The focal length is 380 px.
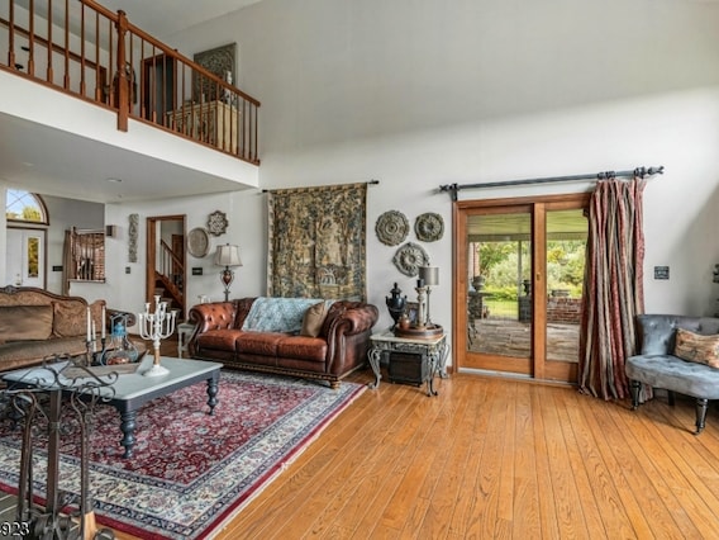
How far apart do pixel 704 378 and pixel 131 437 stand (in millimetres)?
4140

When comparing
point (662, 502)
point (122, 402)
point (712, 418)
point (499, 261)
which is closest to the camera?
point (662, 502)

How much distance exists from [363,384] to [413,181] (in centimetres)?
250

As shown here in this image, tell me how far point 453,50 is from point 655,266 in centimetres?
327

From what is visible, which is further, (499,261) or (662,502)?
(499,261)

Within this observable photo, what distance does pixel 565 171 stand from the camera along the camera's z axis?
400 cm

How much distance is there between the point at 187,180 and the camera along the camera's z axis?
5.08 metres

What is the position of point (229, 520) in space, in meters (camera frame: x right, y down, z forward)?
(-0.65, 1.25, 1.89)

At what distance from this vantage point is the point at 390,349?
13.1 ft

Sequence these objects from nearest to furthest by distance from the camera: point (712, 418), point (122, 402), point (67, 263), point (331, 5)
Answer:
point (122, 402) → point (712, 418) → point (331, 5) → point (67, 263)

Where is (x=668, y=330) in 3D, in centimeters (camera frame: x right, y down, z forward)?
(285, 55, 342)

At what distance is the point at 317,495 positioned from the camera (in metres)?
2.11

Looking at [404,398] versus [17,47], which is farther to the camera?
[17,47]

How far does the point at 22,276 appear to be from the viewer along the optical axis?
8.26 metres

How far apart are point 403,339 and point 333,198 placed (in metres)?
2.19

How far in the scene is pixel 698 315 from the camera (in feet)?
11.8

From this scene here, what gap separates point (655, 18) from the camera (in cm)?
367

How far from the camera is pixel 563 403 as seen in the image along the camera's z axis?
3.50 metres

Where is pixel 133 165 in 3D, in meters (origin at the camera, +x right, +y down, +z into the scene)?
(-2.56, -1.18, 4.30)

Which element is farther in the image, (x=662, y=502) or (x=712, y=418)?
(x=712, y=418)

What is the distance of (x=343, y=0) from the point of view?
16.6 ft

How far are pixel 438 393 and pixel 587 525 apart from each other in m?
1.97

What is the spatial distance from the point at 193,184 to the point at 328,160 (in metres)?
1.94
